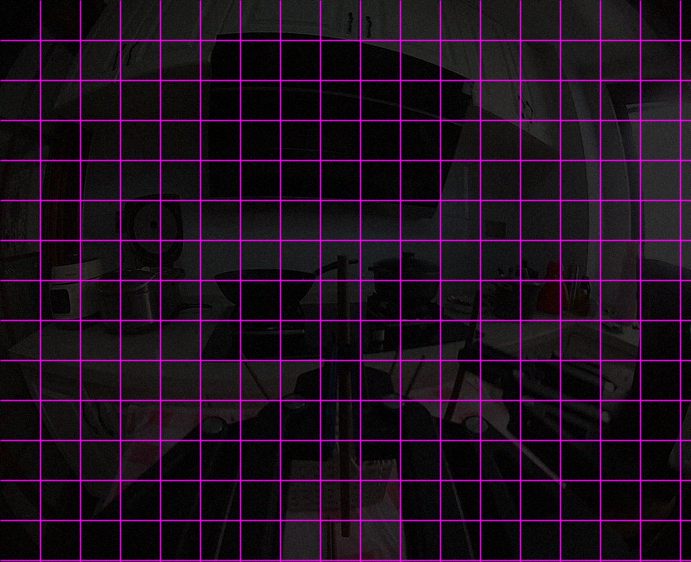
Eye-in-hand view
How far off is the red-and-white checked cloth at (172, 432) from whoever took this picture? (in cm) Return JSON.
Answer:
{"result_cm": 39.4}
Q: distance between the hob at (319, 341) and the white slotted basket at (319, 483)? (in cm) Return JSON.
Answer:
{"result_cm": 44.1}
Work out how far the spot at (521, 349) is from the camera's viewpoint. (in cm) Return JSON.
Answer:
{"result_cm": 70.4}
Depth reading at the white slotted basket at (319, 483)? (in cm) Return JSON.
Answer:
{"result_cm": 26.9}
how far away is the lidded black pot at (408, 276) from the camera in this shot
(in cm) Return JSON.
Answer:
{"result_cm": 79.2}
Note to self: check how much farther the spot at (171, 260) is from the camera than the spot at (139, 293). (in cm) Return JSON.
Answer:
{"result_cm": 27.0}
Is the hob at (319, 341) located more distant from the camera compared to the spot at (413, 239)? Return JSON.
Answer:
{"result": false}
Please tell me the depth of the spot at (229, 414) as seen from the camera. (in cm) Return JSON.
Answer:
{"result_cm": 49.0}
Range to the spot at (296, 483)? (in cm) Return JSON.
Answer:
{"result_cm": 26.2}
